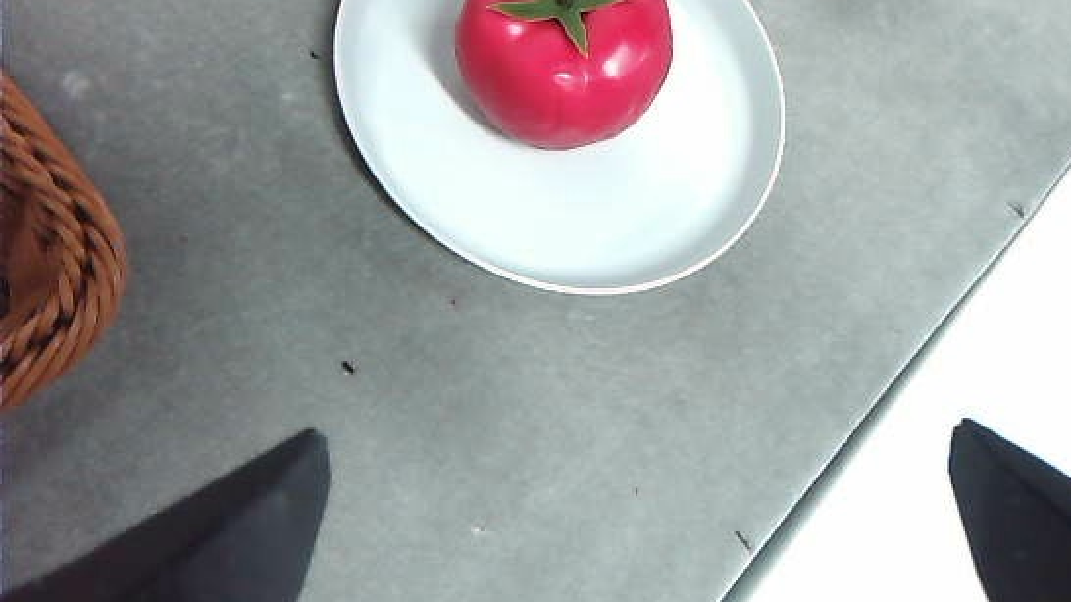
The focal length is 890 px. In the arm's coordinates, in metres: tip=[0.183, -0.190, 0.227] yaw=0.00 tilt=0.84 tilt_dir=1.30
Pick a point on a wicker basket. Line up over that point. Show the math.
Wicker basket: at (63, 261)
Where the gripper would land: (472, 572)
Offset right in the picture ≈ -0.119 m
Offset up in the picture ≈ 0.068 m
Picture right, in the arm's axes = (cos(yaw), sin(yaw)) = (cos(0.00), sin(0.00)) = (1.000, 0.000)
Picture up, in the arm's axes = (-sin(yaw), cos(yaw)) = (0.000, 1.000)
Move = offset right × picture right + offset up × picture up = -0.119 × (1.000, 0.000) + 0.068 × (0.000, 1.000) = (-0.119, 0.068) m
Target = tip + move = (0.183, -0.190) + (-0.119, 0.068) = (0.064, -0.122) m
Length of the move = √((-0.119)² + 0.068²) = 0.137 m
Lined up before the move (within 0.02 m)? 0.137 ≥ 0.02, so no
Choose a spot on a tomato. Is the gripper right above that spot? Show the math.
Tomato: at (563, 26)
Where the gripper would land: (472, 572)
Offset right in the picture ≈ 0.009 m
Offset up in the picture ≈ 0.168 m
Picture right, in the arm's axes = (cos(yaw), sin(yaw)) = (cos(0.00), sin(0.00)) = (1.000, 0.000)
Picture up, in the arm's axes = (-sin(yaw), cos(yaw)) = (0.000, 1.000)
Move = offset right × picture right + offset up × picture up = 0.009 × (1.000, 0.000) + 0.168 × (0.000, 1.000) = (0.009, 0.168) m
Target = tip + move = (0.183, -0.190) + (0.009, 0.168) = (0.192, -0.022) m
Length of the move = √(0.009² + 0.168²) = 0.168 m
Lined up (within 0.02 m)? 0.168 ≥ 0.02, so no
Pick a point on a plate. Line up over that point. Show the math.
Plate: at (630, 212)
Where the gripper would land: (472, 572)
Offset right in the picture ≈ 0.052 m
Offset up in the picture ≈ 0.138 m
Picture right, in the arm's axes = (cos(yaw), sin(yaw)) = (cos(0.00), sin(0.00)) = (1.000, 0.000)
Picture up, in the arm's axes = (-sin(yaw), cos(yaw)) = (0.000, 1.000)
Move = offset right × picture right + offset up × picture up = 0.052 × (1.000, 0.000) + 0.138 × (0.000, 1.000) = (0.052, 0.138) m
Target = tip + move = (0.183, -0.190) + (0.052, 0.138) = (0.235, -0.052) m
Length of the move = √(0.052² + 0.138²) = 0.147 m
Lined up before the move (within 0.02 m)? 0.147 ≥ 0.02, so no
